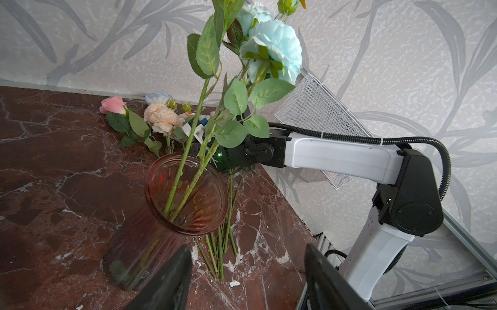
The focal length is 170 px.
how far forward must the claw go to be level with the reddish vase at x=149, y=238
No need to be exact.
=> 0.08 metres
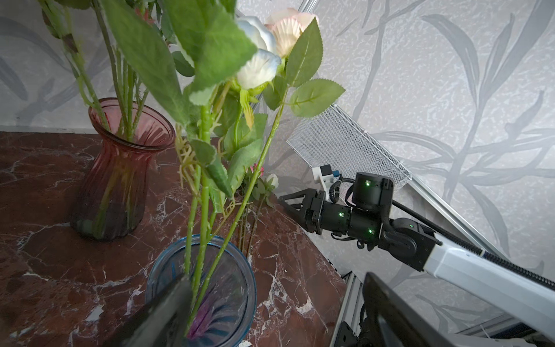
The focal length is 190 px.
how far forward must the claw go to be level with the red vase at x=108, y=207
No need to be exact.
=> 0.19 metres
